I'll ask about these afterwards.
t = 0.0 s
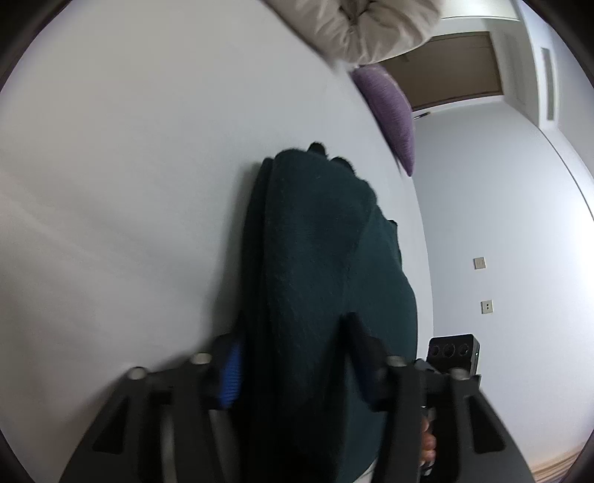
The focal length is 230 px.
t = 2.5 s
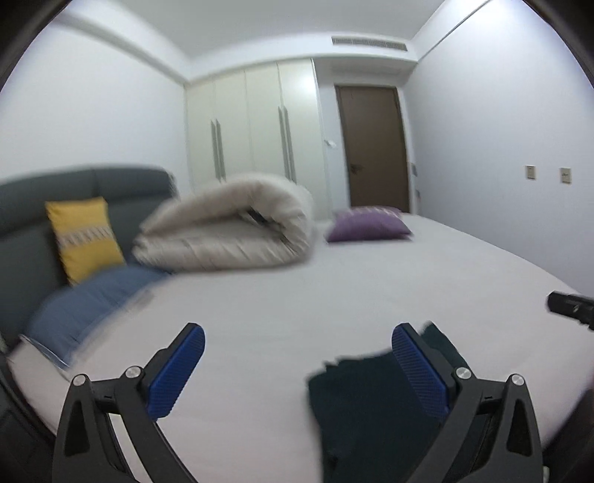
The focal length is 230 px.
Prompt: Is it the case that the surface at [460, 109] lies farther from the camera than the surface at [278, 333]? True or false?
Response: true

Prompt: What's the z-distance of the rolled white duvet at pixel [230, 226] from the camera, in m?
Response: 0.94

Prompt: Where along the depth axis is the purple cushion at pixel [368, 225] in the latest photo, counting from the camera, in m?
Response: 1.04

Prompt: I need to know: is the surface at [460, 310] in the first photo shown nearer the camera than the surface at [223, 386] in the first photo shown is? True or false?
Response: false

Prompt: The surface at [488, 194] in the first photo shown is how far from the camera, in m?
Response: 1.34

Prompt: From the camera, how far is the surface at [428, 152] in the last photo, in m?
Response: 2.15

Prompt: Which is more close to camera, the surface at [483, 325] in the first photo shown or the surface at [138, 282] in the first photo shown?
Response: surface at [138, 282] in the first photo shown

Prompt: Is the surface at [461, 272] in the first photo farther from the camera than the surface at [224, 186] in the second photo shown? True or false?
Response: true

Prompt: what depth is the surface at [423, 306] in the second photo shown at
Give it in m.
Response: 0.48

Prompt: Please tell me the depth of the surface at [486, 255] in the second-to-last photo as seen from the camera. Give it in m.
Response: 1.23

